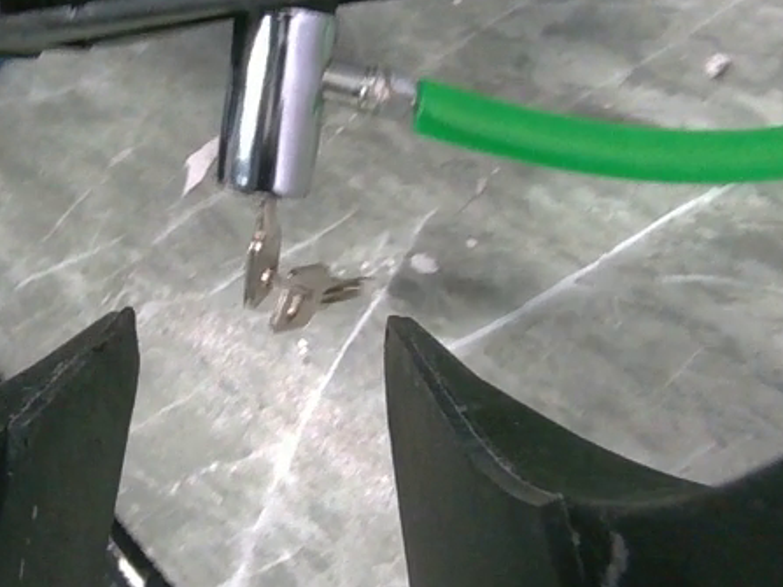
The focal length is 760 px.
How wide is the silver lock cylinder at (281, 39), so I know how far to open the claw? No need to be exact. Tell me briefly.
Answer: My estimate is 19mm.
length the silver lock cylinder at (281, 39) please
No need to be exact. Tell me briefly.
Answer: Probably 38mm.
